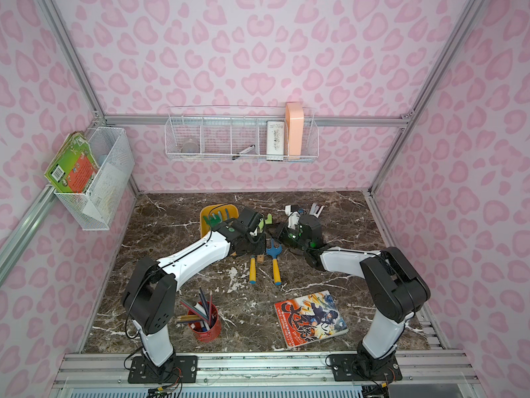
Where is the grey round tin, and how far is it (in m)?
(189, 147), 0.987 m
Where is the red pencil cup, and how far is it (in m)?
(203, 320), 0.793 m
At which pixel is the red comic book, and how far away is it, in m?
(308, 318), 0.828 m
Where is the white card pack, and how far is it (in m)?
(275, 130), 0.938 m
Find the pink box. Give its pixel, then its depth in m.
(294, 111), 0.838 m
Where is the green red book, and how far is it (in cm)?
(71, 169), 72.7 cm
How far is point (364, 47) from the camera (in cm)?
81.2
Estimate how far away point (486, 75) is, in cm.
70.9
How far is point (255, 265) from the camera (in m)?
0.965
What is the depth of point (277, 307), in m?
0.855
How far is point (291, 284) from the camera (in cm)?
92.6
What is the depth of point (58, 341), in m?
0.759
